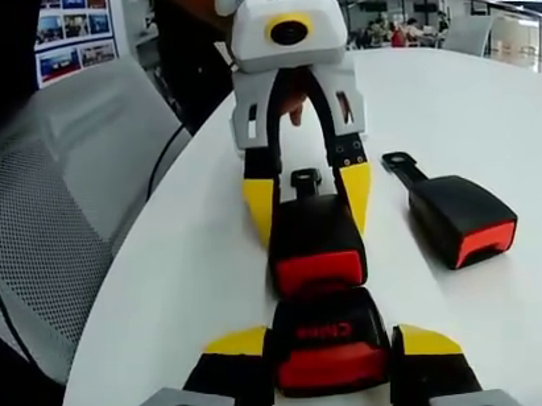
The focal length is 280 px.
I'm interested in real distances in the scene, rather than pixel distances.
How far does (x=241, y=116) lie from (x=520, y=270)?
221 mm

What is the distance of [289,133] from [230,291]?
284mm

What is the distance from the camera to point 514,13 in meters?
2.76

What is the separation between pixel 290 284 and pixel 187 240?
0.421 feet

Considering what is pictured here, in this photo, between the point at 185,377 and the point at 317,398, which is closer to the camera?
the point at 317,398

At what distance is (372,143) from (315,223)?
0.21 metres

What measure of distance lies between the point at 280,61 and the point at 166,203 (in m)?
0.21

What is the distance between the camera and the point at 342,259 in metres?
0.14

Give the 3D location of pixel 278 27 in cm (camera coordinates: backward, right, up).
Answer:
(-14.0, 0.0, 10.2)

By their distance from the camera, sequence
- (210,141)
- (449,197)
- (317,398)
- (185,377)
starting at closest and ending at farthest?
(317,398), (185,377), (449,197), (210,141)

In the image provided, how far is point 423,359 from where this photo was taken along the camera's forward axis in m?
0.07

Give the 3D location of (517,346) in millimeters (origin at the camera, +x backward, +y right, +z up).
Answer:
(-87, 124, -76)

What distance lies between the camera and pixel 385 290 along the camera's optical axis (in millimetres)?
148

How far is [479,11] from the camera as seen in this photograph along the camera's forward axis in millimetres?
3322

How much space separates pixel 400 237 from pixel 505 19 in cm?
611.6

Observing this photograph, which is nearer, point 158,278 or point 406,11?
point 158,278

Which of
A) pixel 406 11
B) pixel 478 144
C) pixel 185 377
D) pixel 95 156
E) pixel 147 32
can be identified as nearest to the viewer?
pixel 185 377

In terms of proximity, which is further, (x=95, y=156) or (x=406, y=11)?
(x=406, y=11)

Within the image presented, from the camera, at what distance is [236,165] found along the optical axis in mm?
353

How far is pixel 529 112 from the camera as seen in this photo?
13.42 inches

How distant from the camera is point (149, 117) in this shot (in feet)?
1.34

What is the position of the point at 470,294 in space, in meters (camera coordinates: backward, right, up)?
(-0.126, 0.114, -0.054)

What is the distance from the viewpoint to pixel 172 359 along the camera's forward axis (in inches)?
5.55
